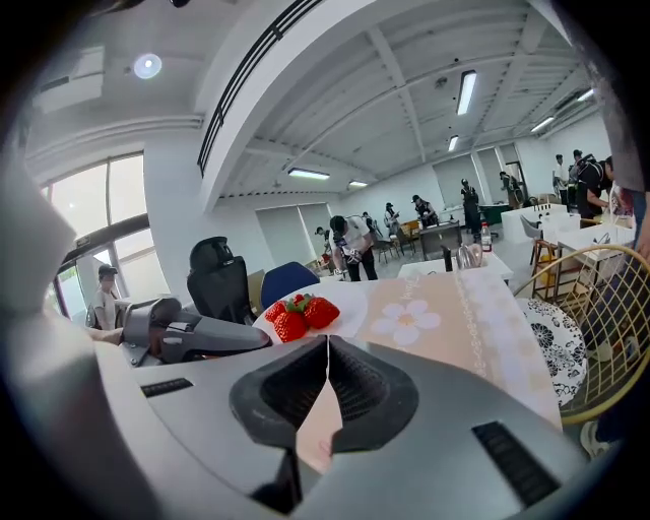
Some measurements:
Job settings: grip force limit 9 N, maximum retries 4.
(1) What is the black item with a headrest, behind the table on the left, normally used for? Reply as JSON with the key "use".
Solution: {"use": "sitting on"}
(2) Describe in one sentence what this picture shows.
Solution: A gripper with dark jaws faces a table with a floral cloth and red strawberries, in a bright white room with chairs, tables and several people in the background.
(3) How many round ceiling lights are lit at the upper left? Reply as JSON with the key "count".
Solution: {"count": 1}
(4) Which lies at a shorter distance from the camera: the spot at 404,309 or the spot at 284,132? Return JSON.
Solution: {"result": "spot at 404,309"}
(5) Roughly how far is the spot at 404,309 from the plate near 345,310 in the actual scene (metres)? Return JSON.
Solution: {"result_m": 0.33}
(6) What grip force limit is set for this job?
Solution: 9 N
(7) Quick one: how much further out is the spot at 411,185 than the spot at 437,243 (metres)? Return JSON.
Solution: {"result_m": 1.77}
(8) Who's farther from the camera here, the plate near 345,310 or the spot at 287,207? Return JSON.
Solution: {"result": "spot at 287,207"}
